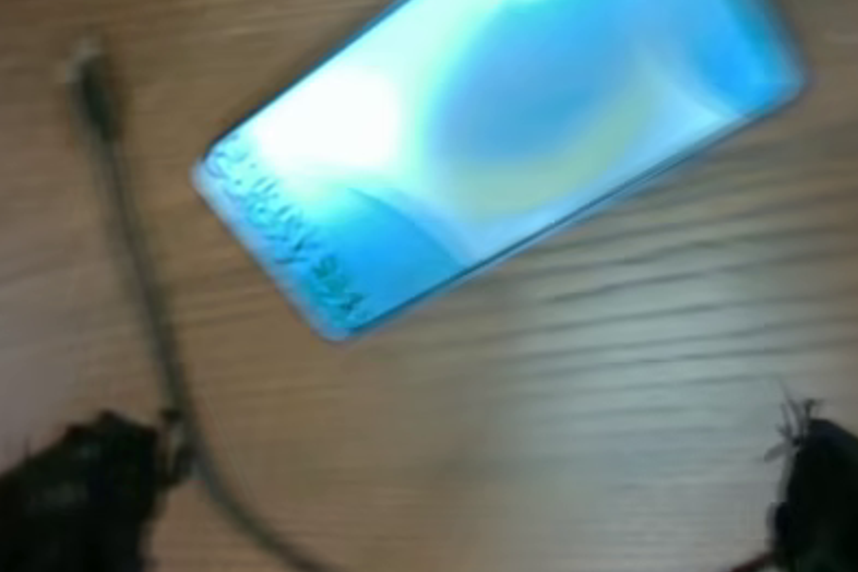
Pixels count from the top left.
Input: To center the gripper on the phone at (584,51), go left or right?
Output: right
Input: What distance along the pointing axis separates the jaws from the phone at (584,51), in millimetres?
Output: ~106mm
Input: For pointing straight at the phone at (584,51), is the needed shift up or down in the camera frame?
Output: up
